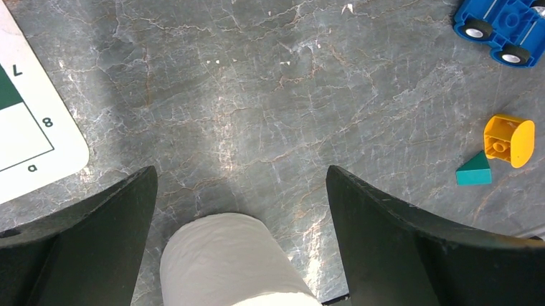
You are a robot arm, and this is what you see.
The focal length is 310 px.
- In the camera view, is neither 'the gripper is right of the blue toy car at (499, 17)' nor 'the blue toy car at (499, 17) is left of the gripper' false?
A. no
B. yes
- A
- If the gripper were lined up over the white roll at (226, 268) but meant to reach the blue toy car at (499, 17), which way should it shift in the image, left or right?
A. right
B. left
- A
